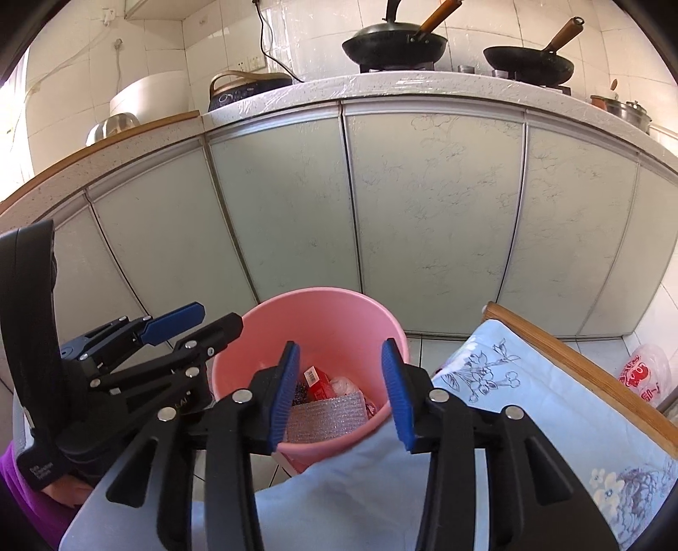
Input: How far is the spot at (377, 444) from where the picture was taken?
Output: 19.2 cm
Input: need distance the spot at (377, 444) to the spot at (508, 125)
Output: 58.9 cm
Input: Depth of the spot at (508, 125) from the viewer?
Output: 38.2 cm
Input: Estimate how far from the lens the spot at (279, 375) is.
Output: 9.4 cm
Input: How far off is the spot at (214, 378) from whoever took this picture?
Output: 25.4 cm
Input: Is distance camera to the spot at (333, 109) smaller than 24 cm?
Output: no
